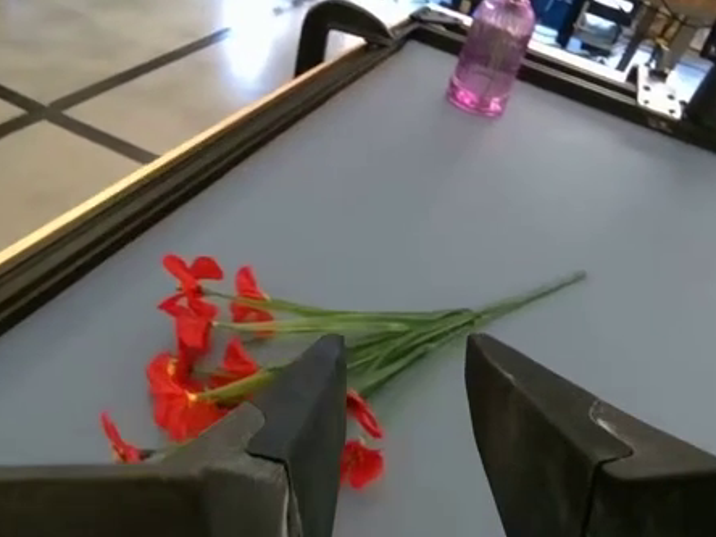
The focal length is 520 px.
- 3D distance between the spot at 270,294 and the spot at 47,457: 130 mm
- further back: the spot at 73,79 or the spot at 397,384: the spot at 73,79
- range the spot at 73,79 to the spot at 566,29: 2503 mm
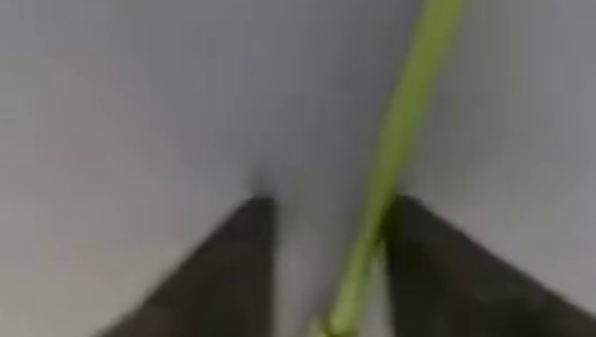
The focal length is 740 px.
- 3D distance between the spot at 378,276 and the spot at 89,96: 48 mm
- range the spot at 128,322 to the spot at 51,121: 41 mm
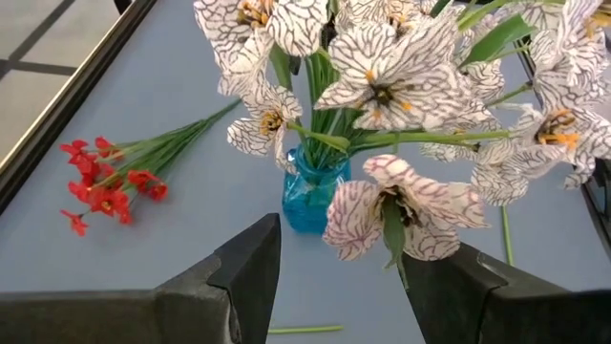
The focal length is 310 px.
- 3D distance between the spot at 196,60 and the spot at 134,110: 137 mm
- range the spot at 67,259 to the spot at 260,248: 361 mm
